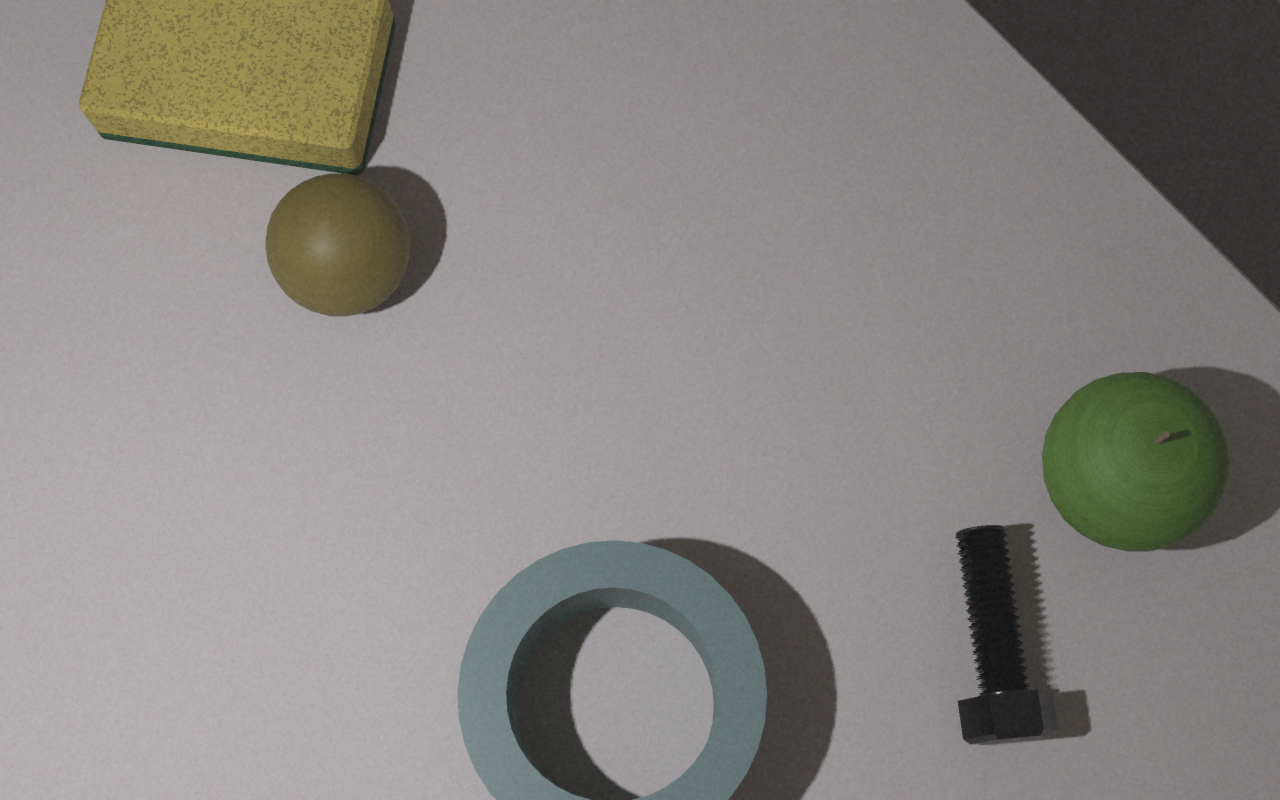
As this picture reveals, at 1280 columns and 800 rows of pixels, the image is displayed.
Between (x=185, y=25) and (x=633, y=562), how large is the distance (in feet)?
0.963

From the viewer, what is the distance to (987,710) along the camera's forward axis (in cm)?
62.2

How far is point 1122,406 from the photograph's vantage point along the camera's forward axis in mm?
621

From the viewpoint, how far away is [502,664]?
609 mm

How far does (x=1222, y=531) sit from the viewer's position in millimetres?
668

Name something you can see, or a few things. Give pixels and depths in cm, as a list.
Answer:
- ball (337,245): 64.5 cm

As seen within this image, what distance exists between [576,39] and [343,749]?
12.28 inches

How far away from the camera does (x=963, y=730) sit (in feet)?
2.074

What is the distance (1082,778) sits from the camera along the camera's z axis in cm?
64.3

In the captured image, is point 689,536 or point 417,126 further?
point 417,126

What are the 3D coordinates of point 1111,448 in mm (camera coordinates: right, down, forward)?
(172, 18, 616)

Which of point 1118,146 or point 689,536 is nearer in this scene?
point 689,536

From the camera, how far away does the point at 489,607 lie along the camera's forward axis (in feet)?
2.016

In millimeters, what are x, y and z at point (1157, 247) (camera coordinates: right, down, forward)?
(214, -63, 700)

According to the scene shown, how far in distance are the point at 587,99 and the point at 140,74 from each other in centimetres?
18.4

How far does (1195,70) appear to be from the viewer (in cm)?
120.6

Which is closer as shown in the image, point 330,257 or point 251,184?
point 330,257

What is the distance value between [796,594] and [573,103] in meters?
0.228
